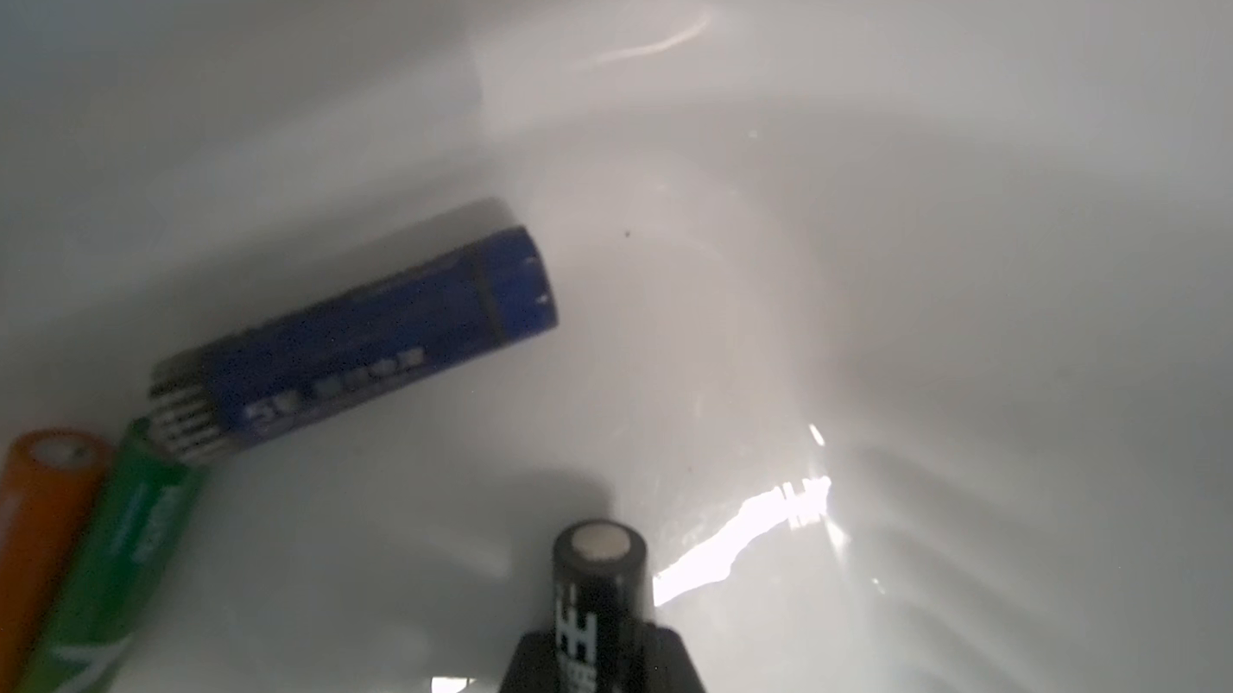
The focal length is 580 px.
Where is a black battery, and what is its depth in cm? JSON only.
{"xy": [601, 580], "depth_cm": 7.8}
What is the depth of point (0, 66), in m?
0.062
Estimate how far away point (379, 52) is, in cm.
6.8
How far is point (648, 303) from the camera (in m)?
0.082
